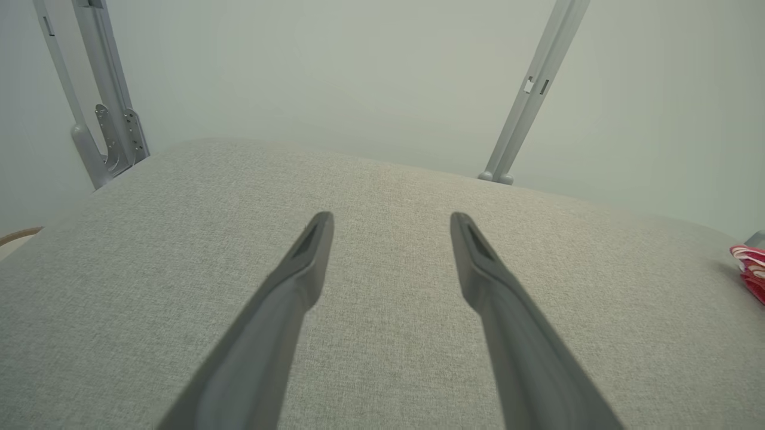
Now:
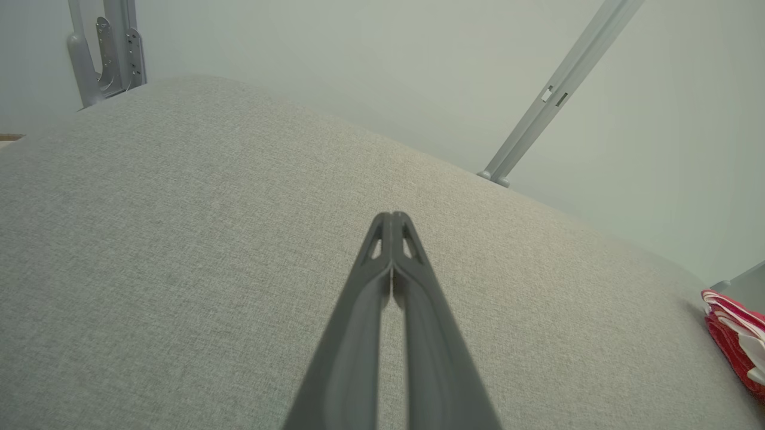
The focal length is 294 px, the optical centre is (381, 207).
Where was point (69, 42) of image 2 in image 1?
[73, 133]
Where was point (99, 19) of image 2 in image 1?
[97, 106]
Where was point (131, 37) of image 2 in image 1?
[129, 116]
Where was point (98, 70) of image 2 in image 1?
[103, 153]
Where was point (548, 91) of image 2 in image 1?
[529, 81]
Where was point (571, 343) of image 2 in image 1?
[598, 330]
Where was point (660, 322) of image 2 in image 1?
[692, 290]
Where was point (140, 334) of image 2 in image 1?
[165, 397]
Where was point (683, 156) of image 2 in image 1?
[681, 115]
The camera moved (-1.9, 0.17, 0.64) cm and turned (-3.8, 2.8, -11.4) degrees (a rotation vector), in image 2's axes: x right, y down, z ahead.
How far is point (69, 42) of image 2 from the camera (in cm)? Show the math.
In image 1: (73, 133)
Lens distortion: too large to triangulate
Depth: about 52.2 cm
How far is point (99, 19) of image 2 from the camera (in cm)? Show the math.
In image 1: (97, 106)
Lens distortion: too large to triangulate
Depth: about 61.5 cm
